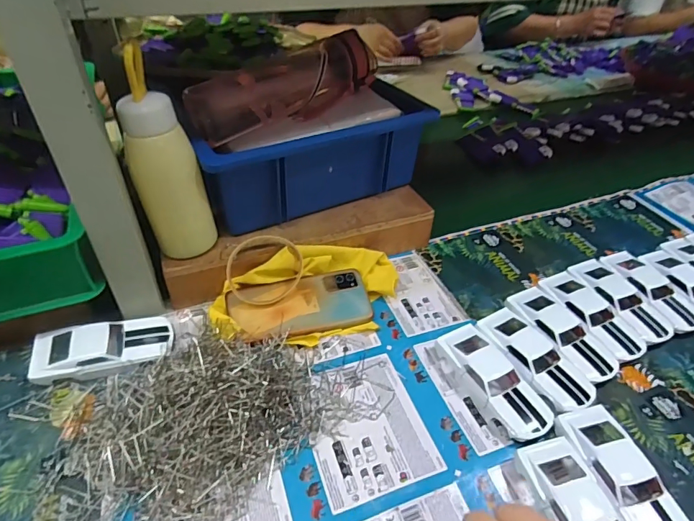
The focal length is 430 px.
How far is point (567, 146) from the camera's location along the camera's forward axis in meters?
0.880

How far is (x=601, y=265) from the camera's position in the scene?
577 mm

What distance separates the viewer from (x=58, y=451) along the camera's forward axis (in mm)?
388

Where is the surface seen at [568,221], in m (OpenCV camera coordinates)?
(0.357, -0.063, 0.694)

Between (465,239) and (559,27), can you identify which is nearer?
(465,239)

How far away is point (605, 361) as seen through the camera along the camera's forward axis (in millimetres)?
467

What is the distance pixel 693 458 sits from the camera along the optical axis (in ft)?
1.324

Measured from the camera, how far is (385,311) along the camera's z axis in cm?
52.8

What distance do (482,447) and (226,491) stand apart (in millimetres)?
233

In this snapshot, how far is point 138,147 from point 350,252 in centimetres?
27.1

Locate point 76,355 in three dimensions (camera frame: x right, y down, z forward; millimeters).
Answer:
(-267, 94, 426)

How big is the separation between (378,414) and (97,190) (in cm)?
33.2

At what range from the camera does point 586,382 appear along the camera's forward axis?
1.452 ft

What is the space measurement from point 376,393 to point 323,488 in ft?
0.342

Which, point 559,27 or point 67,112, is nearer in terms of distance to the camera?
point 67,112

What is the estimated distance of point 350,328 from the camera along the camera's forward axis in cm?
50.2

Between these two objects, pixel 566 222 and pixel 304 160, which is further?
pixel 566 222

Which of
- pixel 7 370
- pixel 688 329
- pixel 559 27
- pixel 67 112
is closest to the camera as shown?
pixel 67 112

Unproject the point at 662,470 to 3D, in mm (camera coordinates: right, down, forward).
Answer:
(291, 194, 398)

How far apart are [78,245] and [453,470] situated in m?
0.397

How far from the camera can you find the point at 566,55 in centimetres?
131.4

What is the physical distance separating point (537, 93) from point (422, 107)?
76.5 centimetres

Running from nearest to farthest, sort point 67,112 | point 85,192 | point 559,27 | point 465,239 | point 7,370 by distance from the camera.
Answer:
point 67,112, point 85,192, point 7,370, point 465,239, point 559,27
